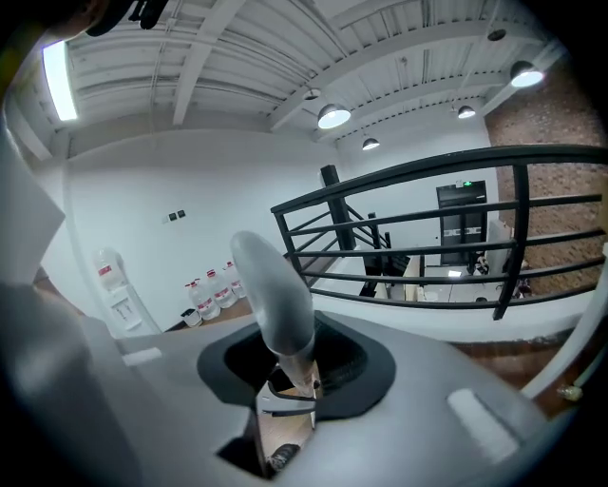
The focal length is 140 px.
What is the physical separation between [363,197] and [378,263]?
3.058m

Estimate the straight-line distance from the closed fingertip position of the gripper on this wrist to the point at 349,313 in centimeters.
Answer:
107.9

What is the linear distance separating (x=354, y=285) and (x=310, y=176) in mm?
2938

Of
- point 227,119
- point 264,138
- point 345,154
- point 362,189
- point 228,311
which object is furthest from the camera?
point 345,154

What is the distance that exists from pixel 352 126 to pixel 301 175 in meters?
2.998

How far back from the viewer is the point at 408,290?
9.867 feet

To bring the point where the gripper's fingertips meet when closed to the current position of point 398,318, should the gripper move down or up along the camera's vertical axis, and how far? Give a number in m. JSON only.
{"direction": "down", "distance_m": 0.459}

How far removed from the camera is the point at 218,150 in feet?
6.219

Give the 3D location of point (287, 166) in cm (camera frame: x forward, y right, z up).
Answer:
(302.1, -30.5, 163.7)

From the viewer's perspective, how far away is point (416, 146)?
3.499m

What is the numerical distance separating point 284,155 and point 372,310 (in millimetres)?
3281

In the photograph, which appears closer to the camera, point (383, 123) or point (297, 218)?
point (297, 218)

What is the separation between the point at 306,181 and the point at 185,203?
2725mm

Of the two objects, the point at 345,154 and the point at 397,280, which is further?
the point at 345,154

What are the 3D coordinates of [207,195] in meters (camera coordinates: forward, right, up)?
(1.835, -1.363, 0.646)

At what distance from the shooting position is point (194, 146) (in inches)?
63.60

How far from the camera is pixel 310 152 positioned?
144.70 inches

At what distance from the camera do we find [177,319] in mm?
1405

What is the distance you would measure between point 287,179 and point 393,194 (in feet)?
13.223

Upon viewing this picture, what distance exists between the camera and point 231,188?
6.907 ft

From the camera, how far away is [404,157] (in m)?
3.887

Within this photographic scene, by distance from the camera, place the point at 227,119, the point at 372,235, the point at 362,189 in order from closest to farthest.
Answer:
1. the point at 362,189
2. the point at 227,119
3. the point at 372,235

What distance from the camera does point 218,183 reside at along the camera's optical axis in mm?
1954

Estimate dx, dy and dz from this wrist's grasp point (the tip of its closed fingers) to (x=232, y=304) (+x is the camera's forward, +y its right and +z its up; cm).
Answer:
(165.5, -93.4, -84.1)

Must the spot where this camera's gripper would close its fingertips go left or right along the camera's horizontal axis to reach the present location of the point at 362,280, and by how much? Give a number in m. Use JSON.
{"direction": "right", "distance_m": 0.400}

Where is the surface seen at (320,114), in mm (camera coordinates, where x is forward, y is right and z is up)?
(1647, 280, 1774)
